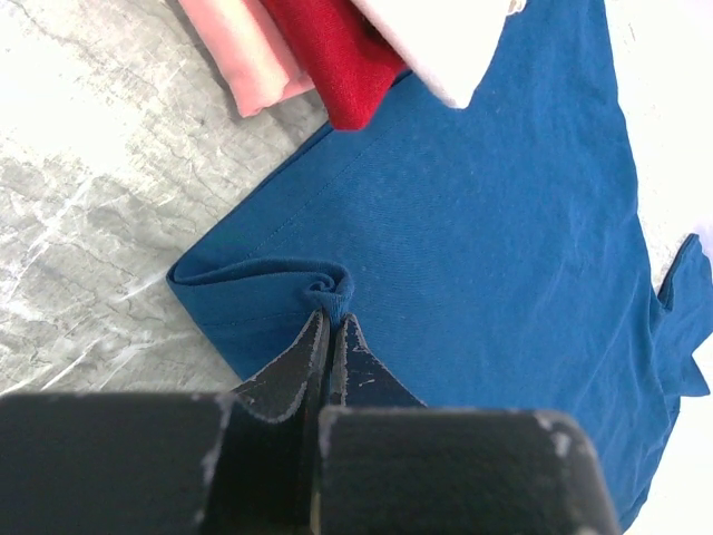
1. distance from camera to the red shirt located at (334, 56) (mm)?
The camera is 149 millimeters from the red shirt located at (334, 56).
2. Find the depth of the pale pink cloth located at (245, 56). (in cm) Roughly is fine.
16 centimeters or so.
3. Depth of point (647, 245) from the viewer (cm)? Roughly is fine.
The depth is 44 centimeters.
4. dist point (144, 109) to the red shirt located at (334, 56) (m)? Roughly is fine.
My estimate is 0.08 meters.
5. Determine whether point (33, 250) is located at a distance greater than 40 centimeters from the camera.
No.
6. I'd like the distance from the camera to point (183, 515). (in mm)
About 30 millimeters from the camera.
